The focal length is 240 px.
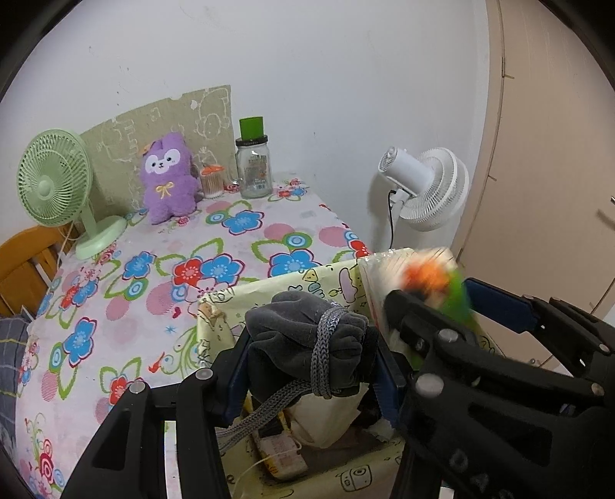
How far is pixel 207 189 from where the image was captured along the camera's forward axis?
0.516m

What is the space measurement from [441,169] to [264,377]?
70.7cm

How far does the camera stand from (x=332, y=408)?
131mm

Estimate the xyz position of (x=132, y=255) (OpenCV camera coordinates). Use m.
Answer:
(-0.347, -0.025, 0.366)

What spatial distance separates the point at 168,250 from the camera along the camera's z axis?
0.375 metres

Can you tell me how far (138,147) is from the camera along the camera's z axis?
43.0 centimetres

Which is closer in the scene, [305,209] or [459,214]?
[305,209]

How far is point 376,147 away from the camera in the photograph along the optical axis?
0.690 metres

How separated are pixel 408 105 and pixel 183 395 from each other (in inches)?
35.43

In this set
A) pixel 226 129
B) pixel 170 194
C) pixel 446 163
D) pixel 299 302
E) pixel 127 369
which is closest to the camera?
pixel 299 302

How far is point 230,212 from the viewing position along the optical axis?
1.548 feet

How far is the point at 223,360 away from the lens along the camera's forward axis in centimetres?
8.4

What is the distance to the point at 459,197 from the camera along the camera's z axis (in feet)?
1.739

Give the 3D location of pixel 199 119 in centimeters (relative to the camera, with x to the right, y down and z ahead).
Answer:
(-27.8, -37.4, 46.1)

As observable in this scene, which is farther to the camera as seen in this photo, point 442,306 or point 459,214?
point 459,214

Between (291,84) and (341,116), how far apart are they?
18.0 cm

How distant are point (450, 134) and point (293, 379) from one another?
3.478 feet

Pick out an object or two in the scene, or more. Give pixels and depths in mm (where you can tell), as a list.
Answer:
- grey drawstring pouch [308,338]: 91 mm
- tabletop [238,246]: 378 mm
- open cartoon-printed storage box [327,276]: 192 mm
- small printed packet [282,455]: 115 mm
- green desk fan [53,188]
- purple plush toy [168,179]: 424 mm
